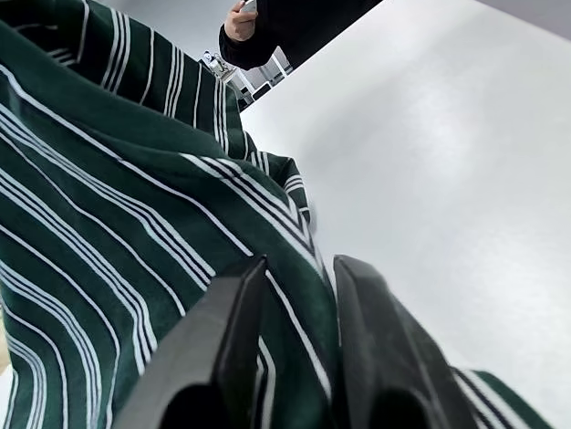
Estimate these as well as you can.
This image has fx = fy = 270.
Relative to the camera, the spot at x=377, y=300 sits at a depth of 62 millimeters.
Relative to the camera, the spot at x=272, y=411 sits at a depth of 71 millimeters.
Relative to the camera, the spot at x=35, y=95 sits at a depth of 117 millimeters.
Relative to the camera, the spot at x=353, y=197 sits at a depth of 175 millimeters.
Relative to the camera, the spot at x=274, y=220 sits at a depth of 108 millimeters.
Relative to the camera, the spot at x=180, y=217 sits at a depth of 107 millimeters.
